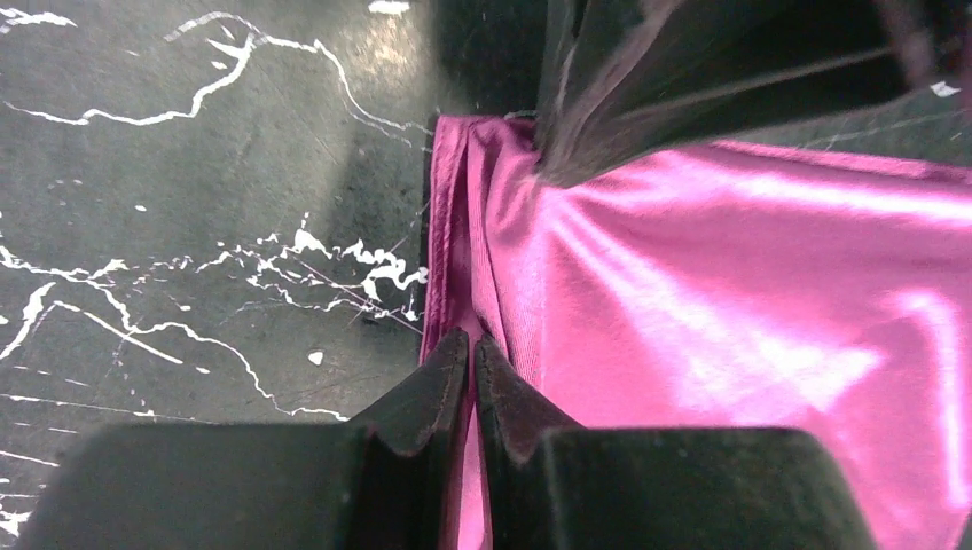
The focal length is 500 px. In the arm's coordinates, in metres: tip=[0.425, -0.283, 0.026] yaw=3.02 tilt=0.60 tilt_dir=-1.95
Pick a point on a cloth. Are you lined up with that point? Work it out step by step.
Cloth: at (730, 287)
Where the gripper would land if it went straight down: (464, 327)
Gap right in the image ≈ 0.091 m
Gap up in the image ≈ 0.009 m
Image right, in the arm's axes = (cos(yaw), sin(yaw)) = (cos(3.02), sin(3.02)) = (-0.993, 0.121)
Image up, in the arm's axes = (-sin(yaw), cos(yaw)) = (-0.121, -0.993)
Move = gap right × image right + gap up × image up = 0.091 × (-0.993, 0.121) + 0.009 × (-0.121, -0.993) = (-0.091, 0.002) m
New position = tip + move = (0.425, -0.283) + (-0.091, 0.002) = (0.334, -0.281) m
Distance to move = √((-0.091)² + 0.002²) = 0.091 m
Lined up (within 0.02 m)? 0.091 ≥ 0.02, so no
